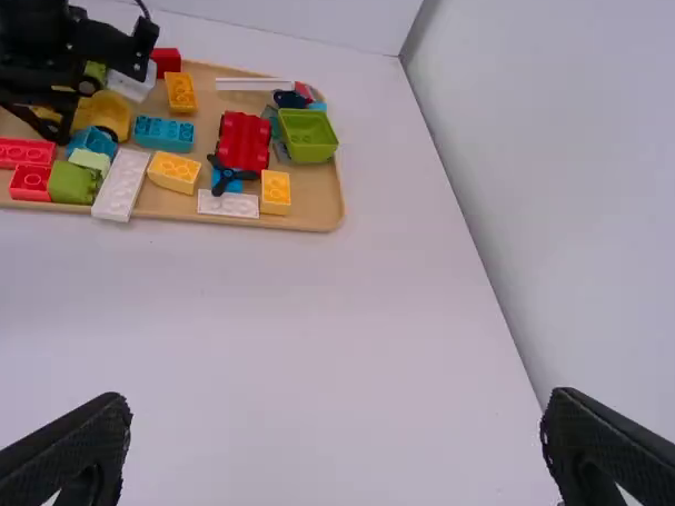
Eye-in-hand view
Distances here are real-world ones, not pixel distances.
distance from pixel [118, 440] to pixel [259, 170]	430 millimeters
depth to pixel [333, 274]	480 millimeters
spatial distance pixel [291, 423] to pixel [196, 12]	623 millimeters
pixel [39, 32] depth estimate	364 millimeters
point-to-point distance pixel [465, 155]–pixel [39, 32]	525 millimeters
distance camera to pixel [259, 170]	498 millimeters
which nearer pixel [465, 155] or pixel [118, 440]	pixel [118, 440]
